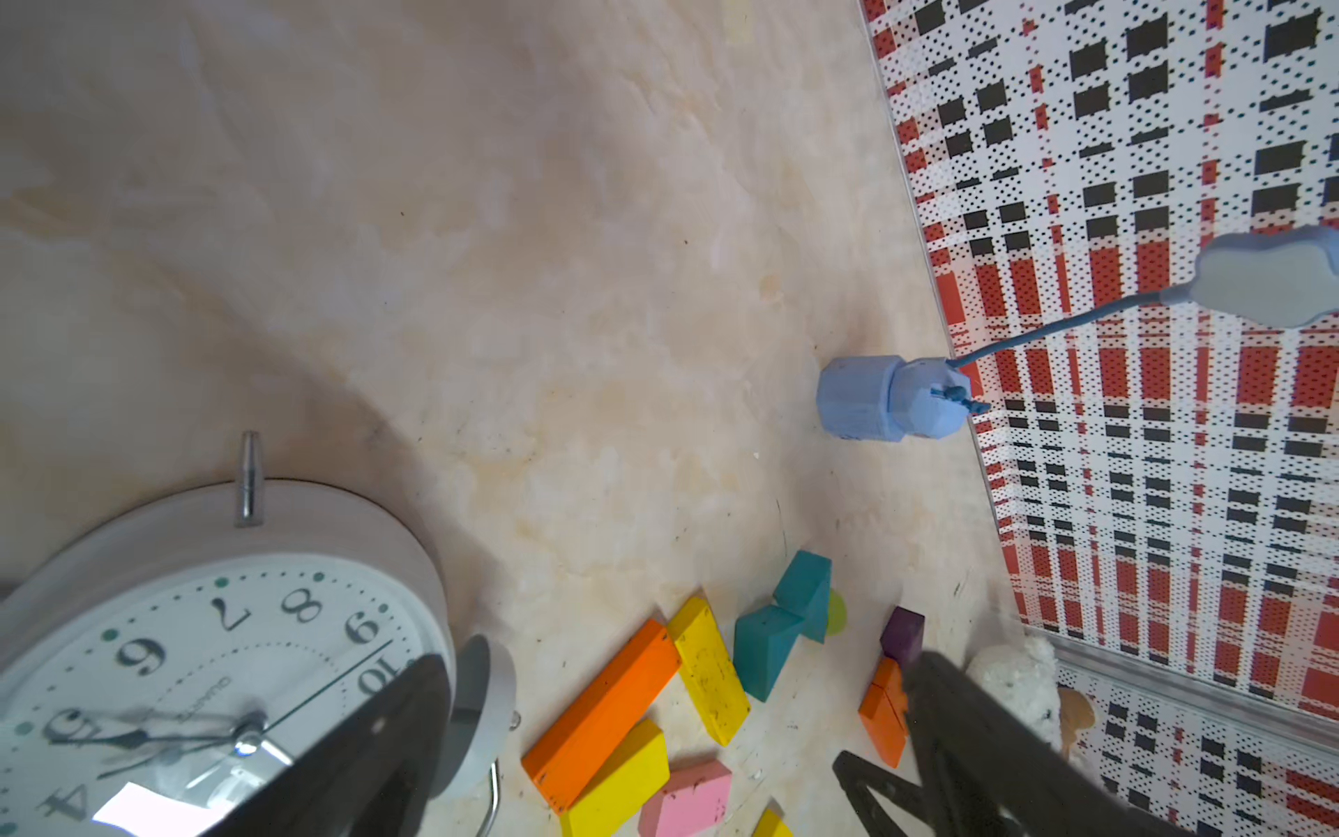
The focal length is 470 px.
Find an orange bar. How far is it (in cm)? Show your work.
Location: (602, 716)
Endpoints: (581, 694), (627, 734)
Size in the image = sqrt((627 - 581)^2 + (734 - 694)^2) = 61 px
Actual size ≈ 3.3 cm
Distance from the camera = focal length * actual size / size in the image = 470 * 3.3 / 61 = 25.4 cm
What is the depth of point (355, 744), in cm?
7.1
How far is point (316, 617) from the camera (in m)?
0.136
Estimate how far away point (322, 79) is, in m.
0.168
